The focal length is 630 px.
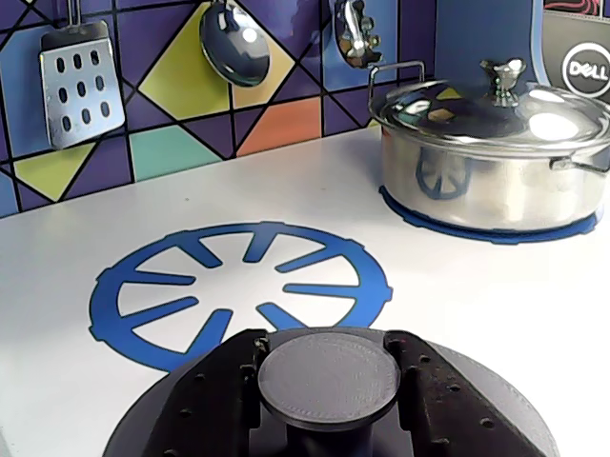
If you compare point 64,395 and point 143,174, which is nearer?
point 64,395

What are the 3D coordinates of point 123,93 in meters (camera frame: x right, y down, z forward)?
(-0.096, -0.062, 0.289)

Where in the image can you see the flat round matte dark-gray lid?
(511,404)

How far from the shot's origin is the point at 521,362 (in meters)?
0.169

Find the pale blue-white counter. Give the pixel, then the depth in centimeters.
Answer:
(477, 305), 19.6 centimeters

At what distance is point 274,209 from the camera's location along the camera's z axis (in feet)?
0.882

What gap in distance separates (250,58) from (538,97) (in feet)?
0.439

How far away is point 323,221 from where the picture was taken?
256mm

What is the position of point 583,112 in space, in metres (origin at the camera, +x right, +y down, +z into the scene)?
(0.102, -0.044, 0.241)

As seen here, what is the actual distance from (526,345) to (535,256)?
5.7cm

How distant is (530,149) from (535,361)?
82 millimetres

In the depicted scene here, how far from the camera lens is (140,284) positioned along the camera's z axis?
0.213 metres

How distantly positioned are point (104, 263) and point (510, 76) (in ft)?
0.565

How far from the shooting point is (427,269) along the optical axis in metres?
0.218

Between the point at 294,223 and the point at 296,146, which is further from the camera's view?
the point at 296,146

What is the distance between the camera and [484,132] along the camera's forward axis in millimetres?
228

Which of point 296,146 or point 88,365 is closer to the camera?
point 88,365

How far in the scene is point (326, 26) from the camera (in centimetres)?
33.9

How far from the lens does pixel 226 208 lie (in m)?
0.271

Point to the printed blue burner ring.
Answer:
(160, 312)
